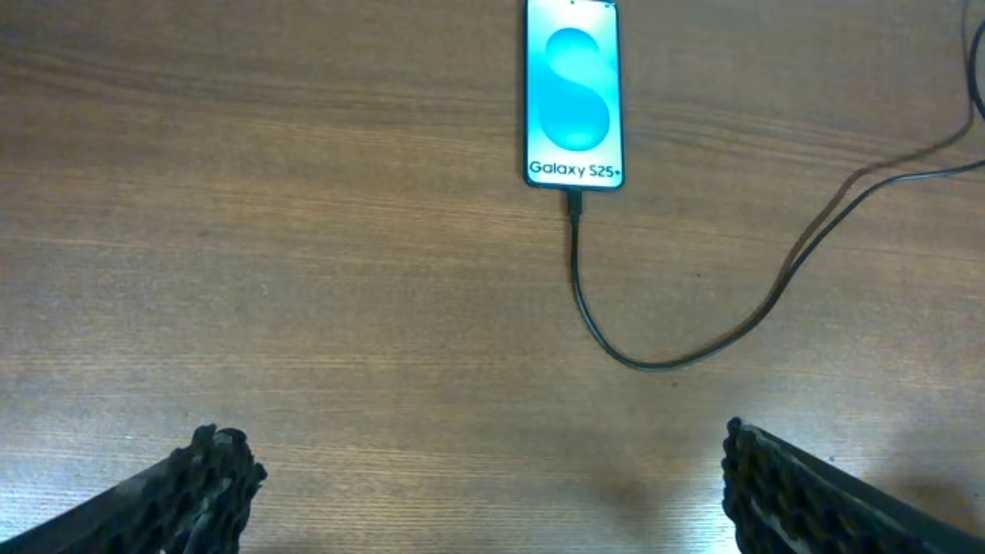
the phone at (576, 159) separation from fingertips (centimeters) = 30.6
